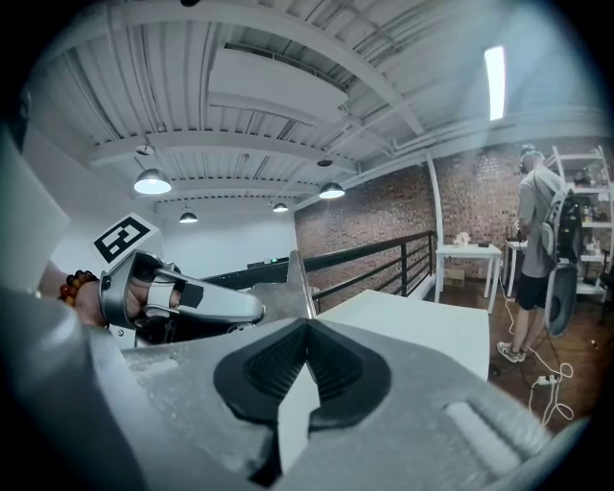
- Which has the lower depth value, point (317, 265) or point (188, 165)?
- point (317, 265)
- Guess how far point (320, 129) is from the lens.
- 6.9 ft
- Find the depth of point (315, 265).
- 2.6 ft
